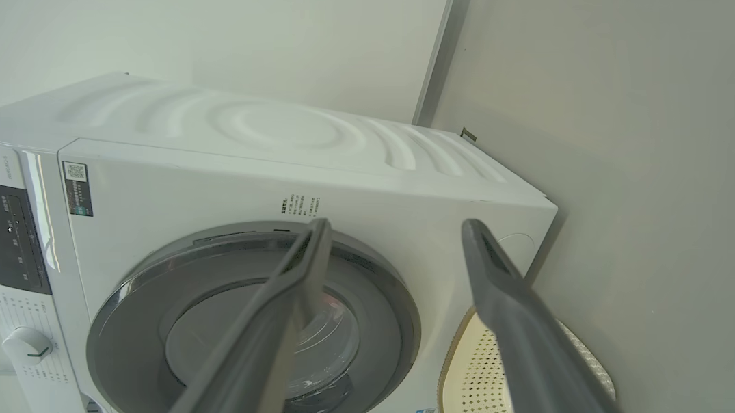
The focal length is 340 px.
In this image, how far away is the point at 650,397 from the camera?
38.8cm

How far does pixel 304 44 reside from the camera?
826 millimetres

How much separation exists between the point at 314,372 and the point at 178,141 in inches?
17.17

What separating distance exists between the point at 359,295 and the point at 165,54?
724mm

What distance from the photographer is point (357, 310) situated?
0.522 m

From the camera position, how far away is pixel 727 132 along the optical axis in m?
0.339

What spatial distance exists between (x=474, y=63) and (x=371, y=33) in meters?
0.278

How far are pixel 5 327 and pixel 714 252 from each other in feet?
2.678

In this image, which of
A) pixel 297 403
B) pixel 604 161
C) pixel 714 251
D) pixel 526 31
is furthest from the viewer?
pixel 526 31

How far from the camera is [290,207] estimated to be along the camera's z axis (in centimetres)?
41.3

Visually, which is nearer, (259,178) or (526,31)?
(259,178)

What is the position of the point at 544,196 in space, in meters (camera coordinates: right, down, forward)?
(0.293, -0.016, 0.547)

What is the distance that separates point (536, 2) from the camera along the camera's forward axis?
0.660 meters

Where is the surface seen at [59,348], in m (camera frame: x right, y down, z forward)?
(-0.387, 0.178, 0.427)

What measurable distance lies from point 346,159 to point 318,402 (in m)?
0.417

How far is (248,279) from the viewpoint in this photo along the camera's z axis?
1.454 feet

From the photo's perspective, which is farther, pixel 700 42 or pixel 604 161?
pixel 604 161

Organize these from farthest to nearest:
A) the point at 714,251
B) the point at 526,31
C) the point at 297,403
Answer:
the point at 526,31, the point at 297,403, the point at 714,251

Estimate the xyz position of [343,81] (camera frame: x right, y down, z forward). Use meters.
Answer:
(-0.064, -0.332, 0.893)

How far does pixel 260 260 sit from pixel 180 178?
0.130m

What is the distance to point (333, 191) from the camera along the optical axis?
0.415 metres

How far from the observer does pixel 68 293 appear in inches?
15.64

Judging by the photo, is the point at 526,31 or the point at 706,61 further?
the point at 526,31
